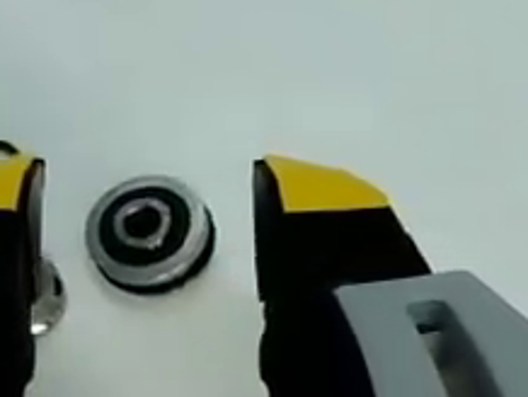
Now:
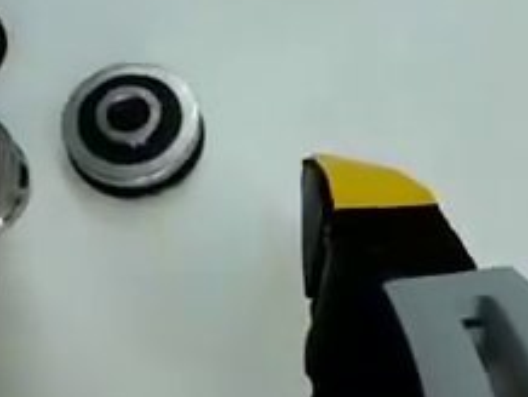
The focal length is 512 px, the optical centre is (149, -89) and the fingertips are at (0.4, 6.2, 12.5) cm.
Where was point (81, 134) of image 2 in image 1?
[102, 244]
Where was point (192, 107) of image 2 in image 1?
[199, 207]
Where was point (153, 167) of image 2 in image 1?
[170, 264]
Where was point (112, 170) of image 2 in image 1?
[134, 272]
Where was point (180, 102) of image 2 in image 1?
[187, 204]
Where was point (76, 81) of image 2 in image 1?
[93, 199]
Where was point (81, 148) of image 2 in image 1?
[104, 257]
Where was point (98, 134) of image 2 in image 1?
[117, 242]
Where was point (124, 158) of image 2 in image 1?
[143, 260]
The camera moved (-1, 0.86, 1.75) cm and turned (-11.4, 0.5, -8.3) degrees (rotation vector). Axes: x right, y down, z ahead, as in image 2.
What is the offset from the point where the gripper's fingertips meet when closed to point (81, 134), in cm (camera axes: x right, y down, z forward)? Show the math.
In image 1: (102, 244)
Lens distortion: too large to triangulate
Depth ≈ 14.1 cm
Right of the camera ≈ -2.0 cm
Down from the camera ≈ 6.6 cm
From the fingertips = (right, down, depth) - fingertips = (-2.0, 6.6, 14.1) - (0.4, 6.2, 12.5) = (-2.4, 0.4, 1.6) cm
If I closed now, would that point be between the fingertips? no
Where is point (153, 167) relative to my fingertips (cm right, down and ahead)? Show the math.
In image 1: (170, 264)
Lens distortion: too large to triangulate
Depth ≈ 13.0 cm
Right of the camera ≈ 0.1 cm
Down from the camera ≈ 7.1 cm
From the fingertips = (right, down, depth) - fingertips = (0.1, 7.1, 13.0) - (0.4, 6.2, 12.5) = (-0.3, 0.9, 0.5) cm
If I closed now, would that point be between the fingertips? yes
